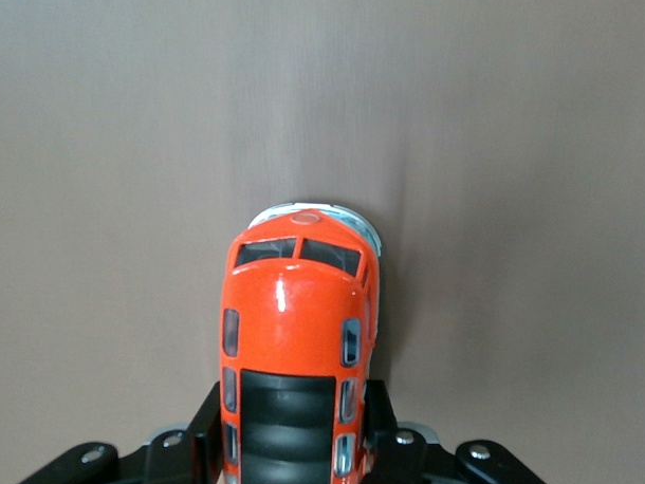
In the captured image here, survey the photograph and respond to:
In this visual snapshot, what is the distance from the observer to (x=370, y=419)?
0.427ft

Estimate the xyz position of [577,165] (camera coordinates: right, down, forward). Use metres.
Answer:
(0.090, -0.027, 0.142)

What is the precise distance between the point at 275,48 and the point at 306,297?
9.5 centimetres

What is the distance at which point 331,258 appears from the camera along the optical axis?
0.121 meters

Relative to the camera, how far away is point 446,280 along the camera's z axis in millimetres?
156

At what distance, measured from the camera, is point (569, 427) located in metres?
0.159

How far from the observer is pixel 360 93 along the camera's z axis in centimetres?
14.9

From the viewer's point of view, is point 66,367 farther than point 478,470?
Yes

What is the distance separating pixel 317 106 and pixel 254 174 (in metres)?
0.036

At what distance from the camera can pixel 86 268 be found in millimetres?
179

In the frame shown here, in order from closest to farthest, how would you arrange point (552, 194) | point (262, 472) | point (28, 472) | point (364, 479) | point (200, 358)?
point (364, 479) < point (262, 472) < point (552, 194) < point (200, 358) < point (28, 472)

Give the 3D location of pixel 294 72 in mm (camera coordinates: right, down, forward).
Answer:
(-10, -63, 151)

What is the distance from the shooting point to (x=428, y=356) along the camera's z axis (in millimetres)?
163

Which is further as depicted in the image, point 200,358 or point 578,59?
point 200,358

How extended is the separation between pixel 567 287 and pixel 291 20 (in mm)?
141

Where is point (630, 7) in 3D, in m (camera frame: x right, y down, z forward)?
(0.100, -0.076, 0.132)

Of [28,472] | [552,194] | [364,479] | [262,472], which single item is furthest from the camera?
[28,472]

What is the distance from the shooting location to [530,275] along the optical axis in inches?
5.95

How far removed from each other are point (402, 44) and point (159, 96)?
0.095 meters

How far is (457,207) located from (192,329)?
0.393 feet

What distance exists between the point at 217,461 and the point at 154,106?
0.133 m

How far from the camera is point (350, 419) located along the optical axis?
4.80 inches

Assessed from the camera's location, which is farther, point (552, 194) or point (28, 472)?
point (28, 472)
